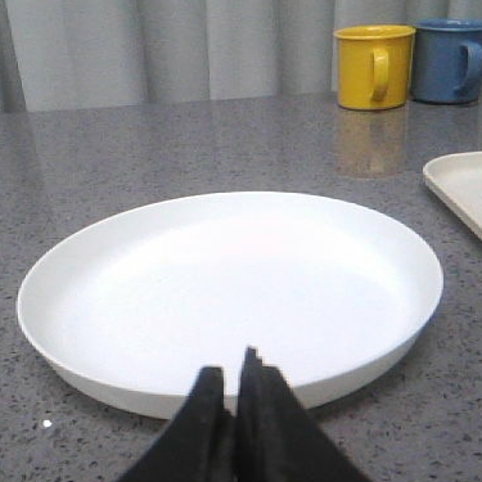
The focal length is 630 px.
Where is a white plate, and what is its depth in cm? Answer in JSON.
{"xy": [160, 292], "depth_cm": 30.9}
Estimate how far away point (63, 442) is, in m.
0.22
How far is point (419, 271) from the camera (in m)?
0.28
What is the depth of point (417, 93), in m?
0.62
